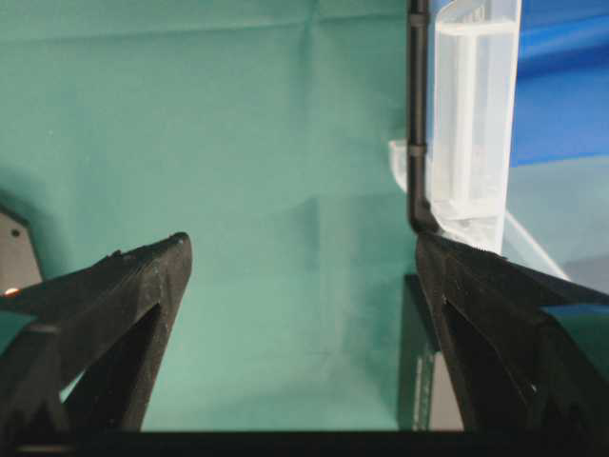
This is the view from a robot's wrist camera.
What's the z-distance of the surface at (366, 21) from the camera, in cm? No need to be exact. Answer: Roughly 35 centimeters.
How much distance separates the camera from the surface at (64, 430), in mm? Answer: Roughly 95 millimeters.
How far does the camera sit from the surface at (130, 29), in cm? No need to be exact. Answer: Roughly 34 centimeters.
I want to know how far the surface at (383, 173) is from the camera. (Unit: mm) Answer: Roughly 398 millimeters.
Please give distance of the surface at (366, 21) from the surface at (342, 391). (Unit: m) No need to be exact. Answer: Roughly 0.28 meters.
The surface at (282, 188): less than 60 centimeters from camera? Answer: Yes.
